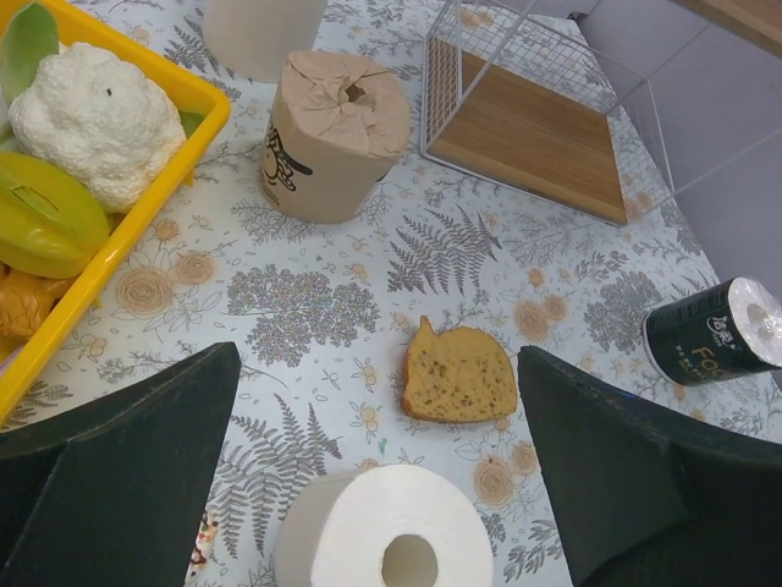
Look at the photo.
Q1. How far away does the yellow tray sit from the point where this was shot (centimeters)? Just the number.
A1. 37.5

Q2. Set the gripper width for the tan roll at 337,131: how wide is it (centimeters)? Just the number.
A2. 10.4

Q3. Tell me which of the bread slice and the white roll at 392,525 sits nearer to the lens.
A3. white roll

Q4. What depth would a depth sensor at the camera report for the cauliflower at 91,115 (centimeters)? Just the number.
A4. 30.3

